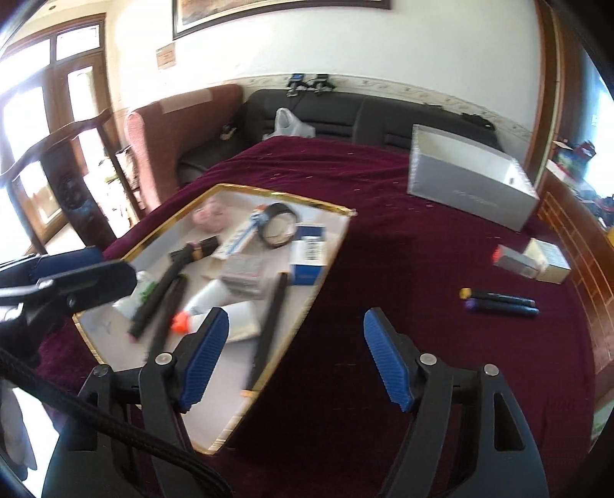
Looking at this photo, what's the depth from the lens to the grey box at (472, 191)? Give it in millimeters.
Roughly 340 mm from the viewpoint.
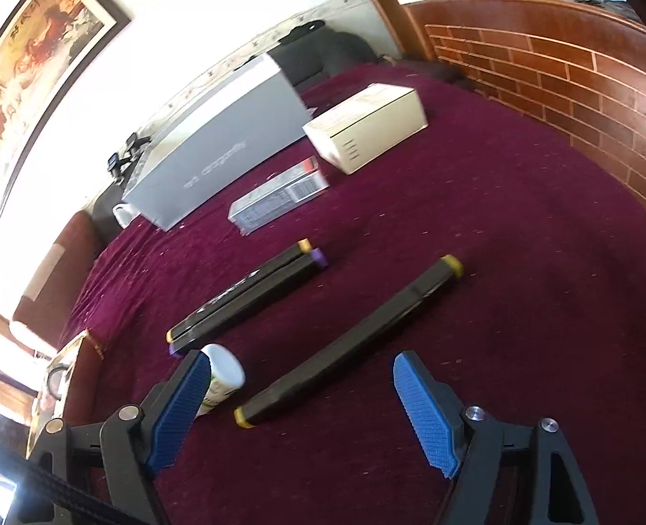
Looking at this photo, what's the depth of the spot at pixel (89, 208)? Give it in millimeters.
Roughly 1445 mm from the viewpoint.
